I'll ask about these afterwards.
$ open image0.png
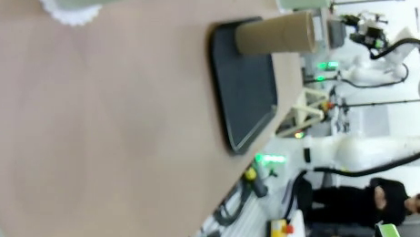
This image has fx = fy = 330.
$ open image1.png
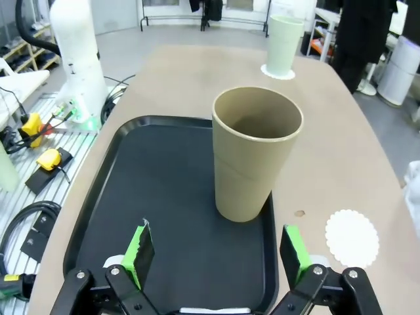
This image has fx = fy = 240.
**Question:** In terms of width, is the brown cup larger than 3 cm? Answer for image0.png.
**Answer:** Yes

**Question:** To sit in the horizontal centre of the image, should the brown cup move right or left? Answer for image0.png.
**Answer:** Left

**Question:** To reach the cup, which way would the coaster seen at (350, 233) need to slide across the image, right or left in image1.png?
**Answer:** Left

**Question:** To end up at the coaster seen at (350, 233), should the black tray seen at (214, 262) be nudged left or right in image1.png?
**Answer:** Right

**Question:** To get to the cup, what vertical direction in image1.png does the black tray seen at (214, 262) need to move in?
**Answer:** Up

